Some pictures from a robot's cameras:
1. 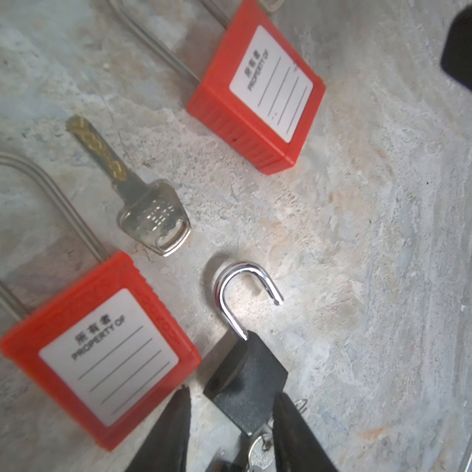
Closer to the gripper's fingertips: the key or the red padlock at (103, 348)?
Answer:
red padlock
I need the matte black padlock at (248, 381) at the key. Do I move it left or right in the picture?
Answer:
left
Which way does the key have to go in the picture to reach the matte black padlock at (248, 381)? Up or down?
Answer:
down
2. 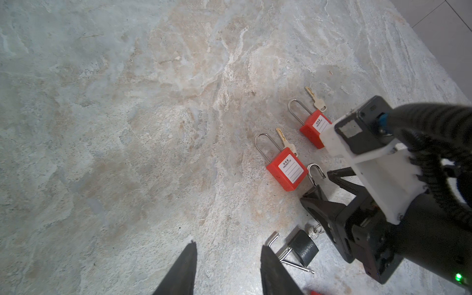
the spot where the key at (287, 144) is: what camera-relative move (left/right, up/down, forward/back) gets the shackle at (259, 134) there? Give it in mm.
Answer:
46 right / 14 down / 7 forward
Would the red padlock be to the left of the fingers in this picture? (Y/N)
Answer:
N
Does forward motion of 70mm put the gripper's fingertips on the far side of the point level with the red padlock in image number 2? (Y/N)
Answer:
N
